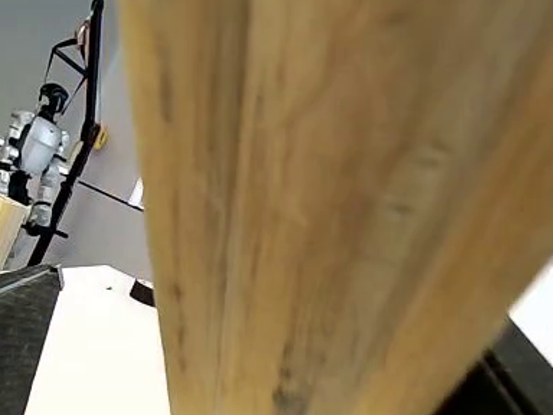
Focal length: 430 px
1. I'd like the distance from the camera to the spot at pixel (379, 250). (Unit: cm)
Close to 5.4 centimeters.
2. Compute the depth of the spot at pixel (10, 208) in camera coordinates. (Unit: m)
Estimated at 0.212 meters.
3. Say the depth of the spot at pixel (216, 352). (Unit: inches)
It's about 2.6 inches away.
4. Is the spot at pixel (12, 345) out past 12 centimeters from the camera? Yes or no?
no
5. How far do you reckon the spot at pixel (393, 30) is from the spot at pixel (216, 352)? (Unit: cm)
~4.9 centimeters
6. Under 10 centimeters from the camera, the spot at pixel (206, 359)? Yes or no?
yes
